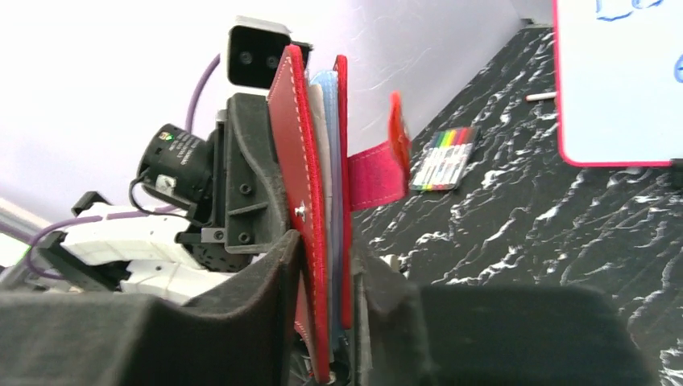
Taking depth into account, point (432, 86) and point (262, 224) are 0.719 m apart.
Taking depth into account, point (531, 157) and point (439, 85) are 0.343 m apart.
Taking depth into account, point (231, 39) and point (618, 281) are 0.440 m apart.
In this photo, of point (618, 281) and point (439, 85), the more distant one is point (439, 85).
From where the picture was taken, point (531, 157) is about 0.547 m away.
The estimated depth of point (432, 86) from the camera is 0.813 m.
